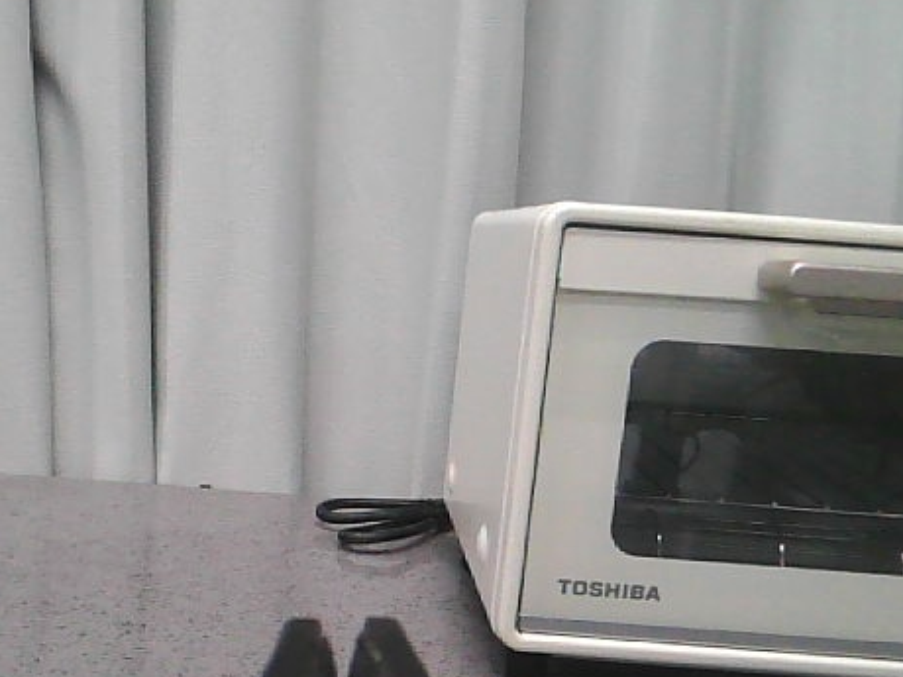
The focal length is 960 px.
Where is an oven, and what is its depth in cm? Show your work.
Position in the image: (735, 570)
Endpoints: (701, 665), (732, 215)
Apparent size = √((732 − 701)² + (665 − 215)²) = 451 px
Actual size ≈ 17.2 cm
Distance = focal length × actual size ÷ apparent size = 960 × 17.2 ÷ 451 = 36.6 cm
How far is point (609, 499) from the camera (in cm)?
38.8
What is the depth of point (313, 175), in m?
0.68
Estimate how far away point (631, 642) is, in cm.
38.2
